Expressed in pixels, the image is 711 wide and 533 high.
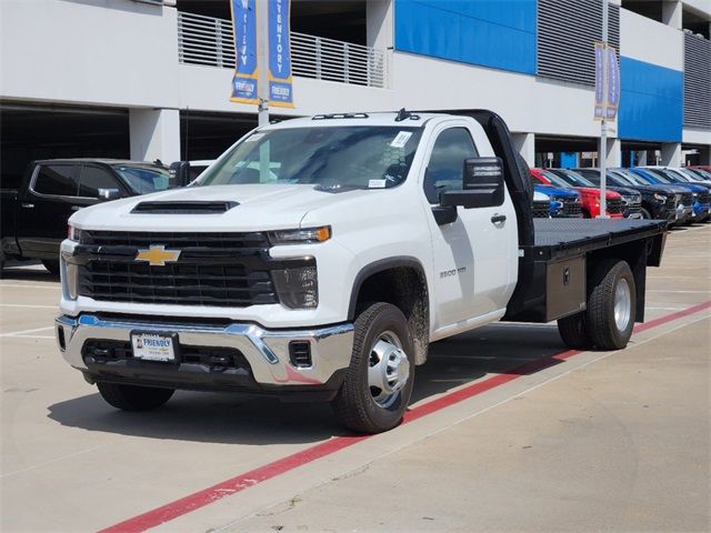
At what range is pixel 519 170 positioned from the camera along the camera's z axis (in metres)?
8.67

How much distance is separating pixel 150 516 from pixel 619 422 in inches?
133

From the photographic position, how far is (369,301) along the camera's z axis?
696 centimetres

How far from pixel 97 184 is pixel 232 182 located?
30.2 ft

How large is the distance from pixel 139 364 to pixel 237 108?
17.4m

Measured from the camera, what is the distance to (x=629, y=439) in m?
6.72

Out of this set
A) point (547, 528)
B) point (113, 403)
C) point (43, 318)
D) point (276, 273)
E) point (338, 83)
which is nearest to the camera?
point (547, 528)

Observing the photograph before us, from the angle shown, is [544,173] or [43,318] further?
[544,173]

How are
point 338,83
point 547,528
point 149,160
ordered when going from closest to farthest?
point 547,528
point 149,160
point 338,83

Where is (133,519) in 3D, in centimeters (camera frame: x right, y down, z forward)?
(-112, 128, 532)

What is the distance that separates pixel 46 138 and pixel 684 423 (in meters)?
34.1

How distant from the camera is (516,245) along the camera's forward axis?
848cm

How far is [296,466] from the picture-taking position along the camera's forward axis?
20.4 ft

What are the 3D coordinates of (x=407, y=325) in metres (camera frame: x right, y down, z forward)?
(0.35, 0.40, 7.05)

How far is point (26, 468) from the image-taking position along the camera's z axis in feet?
20.7

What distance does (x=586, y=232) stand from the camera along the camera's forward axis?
10.0m

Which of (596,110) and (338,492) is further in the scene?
(596,110)

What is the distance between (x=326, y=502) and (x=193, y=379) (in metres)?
1.38

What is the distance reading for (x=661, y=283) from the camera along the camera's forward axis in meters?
16.5

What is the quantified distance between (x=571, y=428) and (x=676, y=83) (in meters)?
47.3

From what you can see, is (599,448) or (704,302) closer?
(599,448)

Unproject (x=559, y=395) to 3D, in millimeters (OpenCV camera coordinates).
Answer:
(1562, 992, 8055)

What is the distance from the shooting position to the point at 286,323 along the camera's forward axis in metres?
6.20
